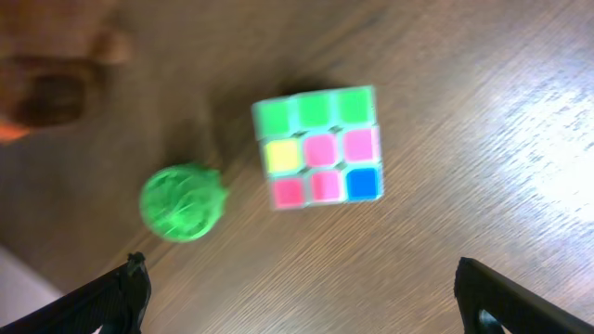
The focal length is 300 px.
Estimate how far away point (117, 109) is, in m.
0.217
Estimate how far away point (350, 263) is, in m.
0.224
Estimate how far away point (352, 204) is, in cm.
21.3
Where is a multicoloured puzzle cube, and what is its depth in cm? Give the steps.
Position in the image: (316, 125)
Edge pixels: (312, 92), (324, 203)
Span in pixels = √((324 − 312)² + (203 − 92)²) = 112 px
Actual span ≈ 5.6 cm
Depth = focal length × actual span / span in pixels = 300 × 5.6 / 112 = 15.0 cm
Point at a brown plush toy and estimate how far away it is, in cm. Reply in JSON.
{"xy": [60, 41], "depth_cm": 16.8}
